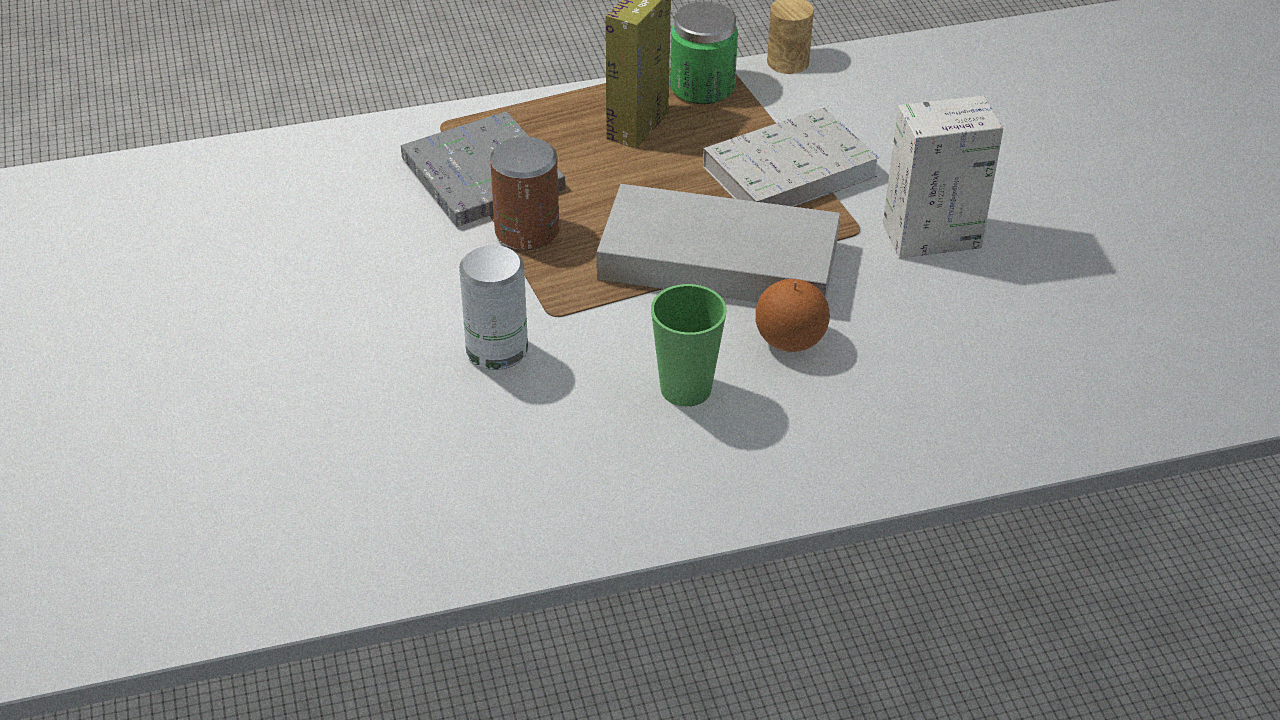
camera proximity the surface at (87, 112) vs the book at (791, 160) = The book at (791, 160).
the surface at (765, 147) distance from viewpoint = 2.09 m.
camera-nearest of the surface at (958, 79) and the cup at (683, 350) = The cup at (683, 350).
depth at the can at (525, 193) = 1.93 m.
the surface at (416, 130) distance from lens = 2.16 m.
the surface at (715, 693) vs the surface at (959, 238) closest = The surface at (959, 238).
distance camera to the surface at (715, 215) = 1.98 m.
measured distance the cup at (683, 350) to the surface at (715, 215) = 0.28 m.
